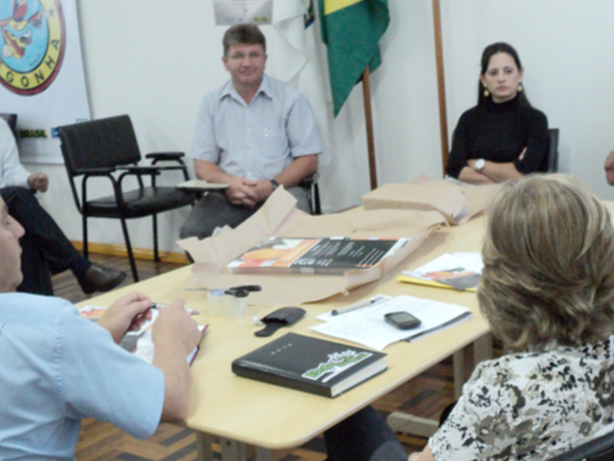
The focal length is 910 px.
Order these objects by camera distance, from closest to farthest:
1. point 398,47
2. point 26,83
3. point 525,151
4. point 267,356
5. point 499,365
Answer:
point 499,365 < point 267,356 < point 525,151 < point 398,47 < point 26,83

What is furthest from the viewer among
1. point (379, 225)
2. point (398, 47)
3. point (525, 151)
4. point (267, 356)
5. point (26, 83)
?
point (26, 83)

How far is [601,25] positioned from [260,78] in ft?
5.30

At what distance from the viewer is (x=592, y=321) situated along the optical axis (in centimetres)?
130

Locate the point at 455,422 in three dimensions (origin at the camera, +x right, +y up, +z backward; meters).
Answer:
(0.21, -0.27, -1.24)

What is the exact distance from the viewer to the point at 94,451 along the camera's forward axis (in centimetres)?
321

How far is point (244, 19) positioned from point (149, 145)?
1.19 meters

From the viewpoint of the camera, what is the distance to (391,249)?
2.42 m

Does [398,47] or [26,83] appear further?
[26,83]

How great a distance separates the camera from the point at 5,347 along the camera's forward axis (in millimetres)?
1402

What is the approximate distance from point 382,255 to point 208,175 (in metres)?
2.20

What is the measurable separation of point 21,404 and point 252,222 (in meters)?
1.36

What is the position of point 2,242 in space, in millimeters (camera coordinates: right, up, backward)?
(-514, -21, -1571)

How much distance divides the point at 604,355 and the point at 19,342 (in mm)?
878

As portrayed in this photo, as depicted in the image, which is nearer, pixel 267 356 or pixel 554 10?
pixel 267 356

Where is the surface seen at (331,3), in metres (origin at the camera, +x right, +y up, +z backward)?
(0.13, 1.12, -4.57)

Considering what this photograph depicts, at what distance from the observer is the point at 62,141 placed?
5252 millimetres

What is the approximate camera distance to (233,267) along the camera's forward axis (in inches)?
94.9

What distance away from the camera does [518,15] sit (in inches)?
168

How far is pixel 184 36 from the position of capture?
5507 millimetres

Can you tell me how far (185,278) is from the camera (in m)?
2.56

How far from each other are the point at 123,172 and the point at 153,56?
85cm
